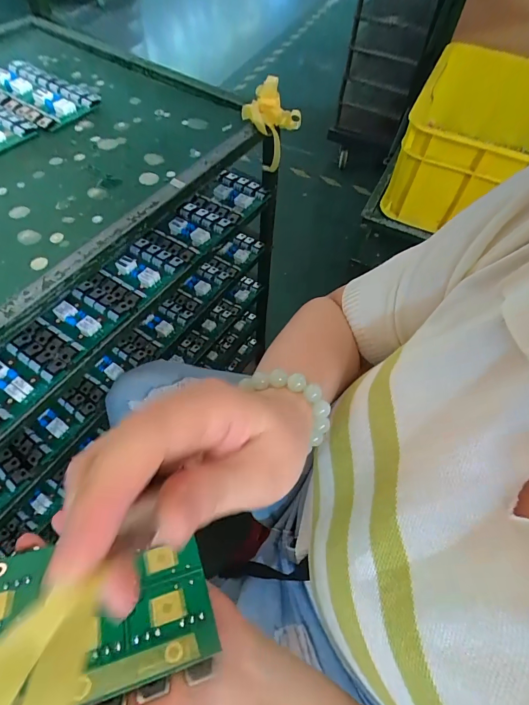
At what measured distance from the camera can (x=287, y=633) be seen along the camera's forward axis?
42.3cm

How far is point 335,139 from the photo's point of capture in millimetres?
1713

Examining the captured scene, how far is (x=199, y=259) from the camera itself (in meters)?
0.543

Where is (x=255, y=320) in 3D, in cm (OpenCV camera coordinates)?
(-2.1, -8.1, 92.4)

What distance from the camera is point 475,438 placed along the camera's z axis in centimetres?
19.3

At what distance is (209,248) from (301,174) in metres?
1.423

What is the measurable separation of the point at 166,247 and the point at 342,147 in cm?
150.0

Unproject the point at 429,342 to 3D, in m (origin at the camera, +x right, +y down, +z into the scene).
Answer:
(0.108, -0.007, 0.242)

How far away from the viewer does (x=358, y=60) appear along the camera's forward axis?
4.969 feet

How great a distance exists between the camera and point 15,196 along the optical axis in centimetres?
43.5

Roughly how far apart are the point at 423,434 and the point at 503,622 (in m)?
0.092

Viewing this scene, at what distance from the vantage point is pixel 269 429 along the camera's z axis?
166 mm

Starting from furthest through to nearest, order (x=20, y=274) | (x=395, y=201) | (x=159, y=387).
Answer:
(x=395, y=201), (x=159, y=387), (x=20, y=274)

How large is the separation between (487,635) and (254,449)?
0.437 feet

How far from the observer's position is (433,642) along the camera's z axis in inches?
7.08

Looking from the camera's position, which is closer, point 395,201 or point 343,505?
point 343,505

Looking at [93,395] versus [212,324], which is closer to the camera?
[93,395]

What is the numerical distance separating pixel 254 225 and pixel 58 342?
1.374 ft

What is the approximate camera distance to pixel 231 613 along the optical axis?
0.219 metres

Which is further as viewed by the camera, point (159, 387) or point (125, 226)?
point (159, 387)

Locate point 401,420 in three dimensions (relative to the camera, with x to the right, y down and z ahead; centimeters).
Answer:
(8.9, 4.4, 23.9)

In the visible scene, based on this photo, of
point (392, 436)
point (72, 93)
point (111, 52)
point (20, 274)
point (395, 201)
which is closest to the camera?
point (392, 436)

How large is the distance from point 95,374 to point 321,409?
17.61 inches
